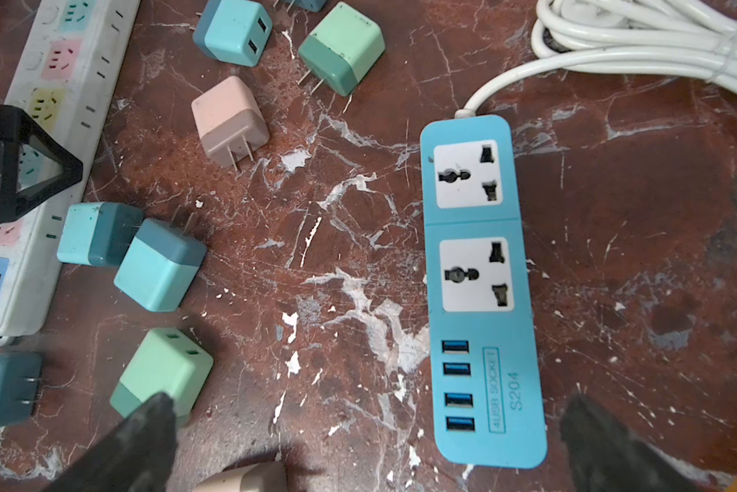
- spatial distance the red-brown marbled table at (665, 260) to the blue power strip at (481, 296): 0.102 m
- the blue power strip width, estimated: 0.048 m
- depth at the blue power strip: 0.193 m
